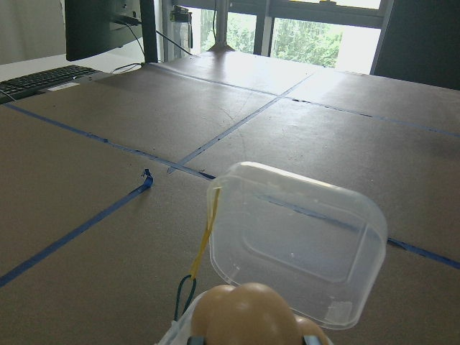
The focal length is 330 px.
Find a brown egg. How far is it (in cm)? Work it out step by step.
Location: (253, 315)
Edge pixels: (213, 314), (292, 314)
Apparent size = 292 - 213 = 79 px
Physical size: about 3.6 cm
Depth = focal length * physical size / apparent size = 330 * 3.6 / 79 = 15.0 cm
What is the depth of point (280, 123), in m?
0.635
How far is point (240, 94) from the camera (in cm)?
77.6
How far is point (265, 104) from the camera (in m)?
0.727
